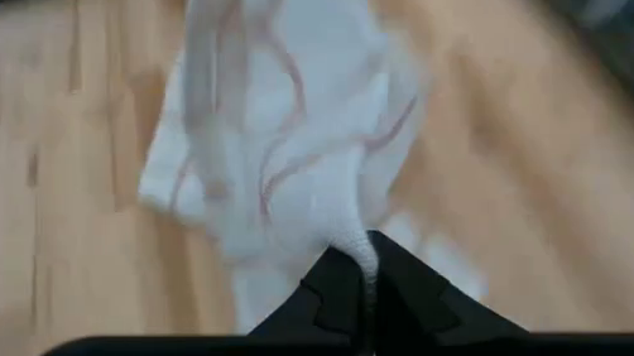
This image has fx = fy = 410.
The camera is separated from the towel at (358, 245) by 0.092 m.
The distance from the camera to point (38, 236) comes out to 0.370 m.
The range from the camera to point (546, 126) is 0.380 m.
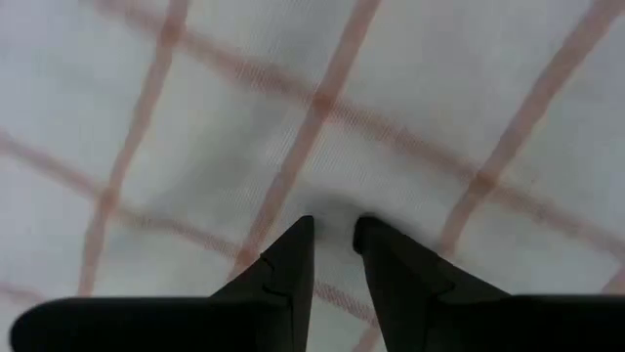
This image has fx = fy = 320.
The camera is separated from point (320, 44) by 0.092 m.
The distance from the camera to the cloth at (334, 225) comes out to 0.107 m.
The range from the camera to point (576, 265) is 0.101 m.
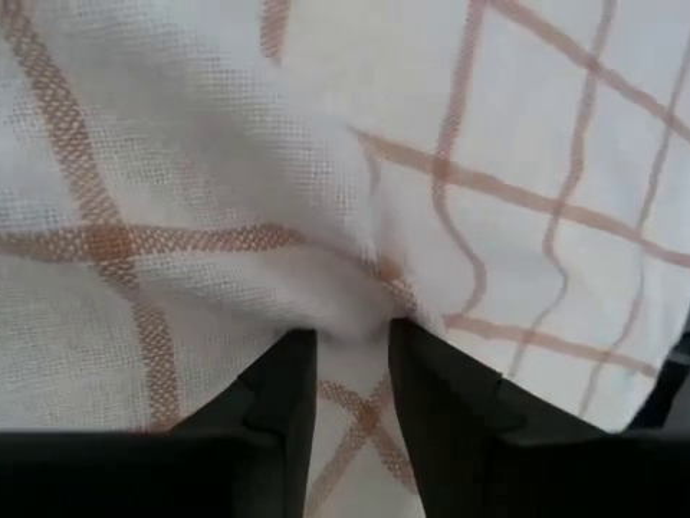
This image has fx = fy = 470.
The camera is separated from point (329, 310) by 0.103 m.
The distance from the camera to point (636, 445) comes out to 0.039 m.
The range from the camera to point (312, 373) is 0.085 m.
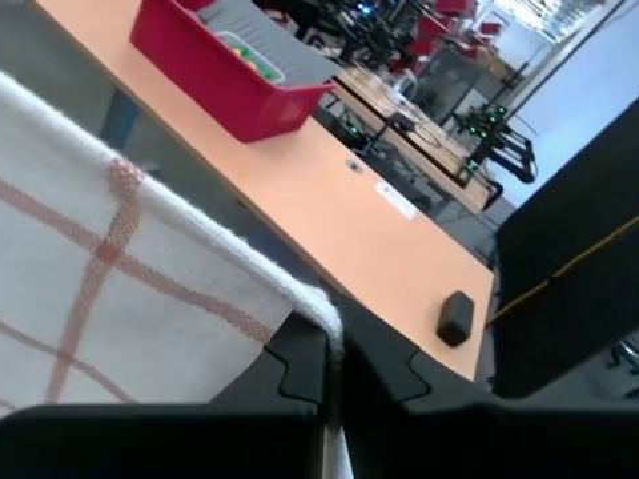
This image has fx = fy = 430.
The camera is separated from the red bin at (225, 73) by 1.292 m.
The distance from the camera to point (282, 375) comes out to 0.064 m.
The range from the camera to point (381, 342) is 0.077 m.
